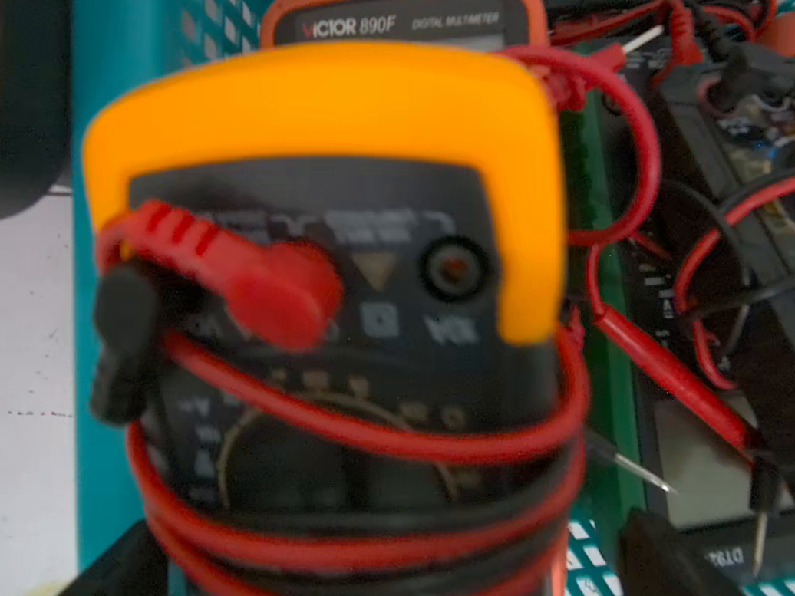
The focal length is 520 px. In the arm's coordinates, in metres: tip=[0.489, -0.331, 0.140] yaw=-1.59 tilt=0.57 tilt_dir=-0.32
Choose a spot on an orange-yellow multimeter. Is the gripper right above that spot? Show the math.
Orange-yellow multimeter: pixel (326, 124)
Spot straight below the gripper: (399, 546)
Error right in the picture ≈ -0.015 m
Error up in the picture ≈ 0.063 m
Picture right, in the arm's axes = (cos(yaw), sin(yaw)) = (cos(-1.59), sin(-1.59)) = (-0.019, -1.000)
Picture up, in the arm's axes = (-sin(yaw), cos(yaw)) = (1.000, -0.019)
Move = error right · picture right + error up · picture up = -0.015 · (-0.019, -1.000) + 0.063 · (1.000, -0.019) = (0.063, 0.014) m
New position = tip + move = (0.489, -0.331) + (0.063, 0.014) = (0.552, -0.317) m
Distance to move = √(0.063² + 0.014²) = 0.065 m
Lined up (within 0.02 m)? 0.065 ≥ 0.02, so no
